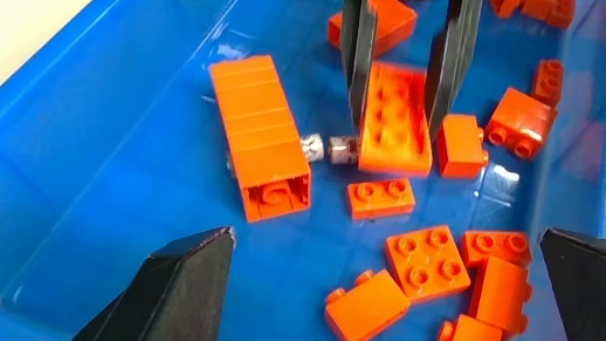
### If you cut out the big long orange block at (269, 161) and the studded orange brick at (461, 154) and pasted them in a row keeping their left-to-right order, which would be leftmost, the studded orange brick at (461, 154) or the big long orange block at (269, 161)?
The big long orange block

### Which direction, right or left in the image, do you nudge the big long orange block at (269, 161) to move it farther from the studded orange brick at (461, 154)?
Left

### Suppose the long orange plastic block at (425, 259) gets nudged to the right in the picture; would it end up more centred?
No

